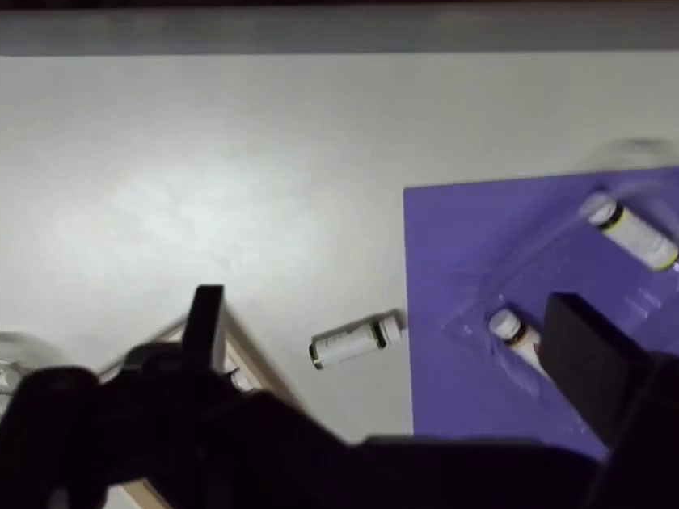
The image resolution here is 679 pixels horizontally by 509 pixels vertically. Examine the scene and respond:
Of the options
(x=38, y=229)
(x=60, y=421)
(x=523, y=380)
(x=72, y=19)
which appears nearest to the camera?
(x=60, y=421)

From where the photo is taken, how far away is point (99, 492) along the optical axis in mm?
109

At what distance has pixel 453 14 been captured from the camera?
44.2 centimetres

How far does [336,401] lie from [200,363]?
451 mm

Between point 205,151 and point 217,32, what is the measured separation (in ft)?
0.299

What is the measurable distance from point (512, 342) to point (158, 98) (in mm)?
349

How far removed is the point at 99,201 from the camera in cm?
47.8

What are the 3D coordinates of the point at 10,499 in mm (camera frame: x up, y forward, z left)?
(-33, 77, 45)

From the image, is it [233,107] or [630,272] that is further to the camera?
[630,272]

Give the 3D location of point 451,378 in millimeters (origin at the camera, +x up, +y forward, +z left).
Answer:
(-111, 546, -98)

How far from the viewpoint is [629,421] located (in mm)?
99

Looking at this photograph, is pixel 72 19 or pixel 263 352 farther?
pixel 263 352

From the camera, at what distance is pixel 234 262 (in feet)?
1.644

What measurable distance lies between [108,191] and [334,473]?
1.464 ft

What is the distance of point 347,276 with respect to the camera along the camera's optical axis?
50.8cm

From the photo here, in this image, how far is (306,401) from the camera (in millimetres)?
552

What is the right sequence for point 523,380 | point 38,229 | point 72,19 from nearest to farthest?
point 72,19 → point 38,229 → point 523,380

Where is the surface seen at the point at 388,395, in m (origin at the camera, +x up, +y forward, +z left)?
(-0.129, 0.552, -0.043)

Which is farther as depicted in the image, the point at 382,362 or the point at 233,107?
the point at 382,362

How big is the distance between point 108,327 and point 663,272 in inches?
18.48

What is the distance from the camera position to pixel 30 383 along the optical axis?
0.335ft

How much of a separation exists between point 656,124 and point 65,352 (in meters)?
0.527

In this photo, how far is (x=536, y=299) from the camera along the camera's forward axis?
518 mm
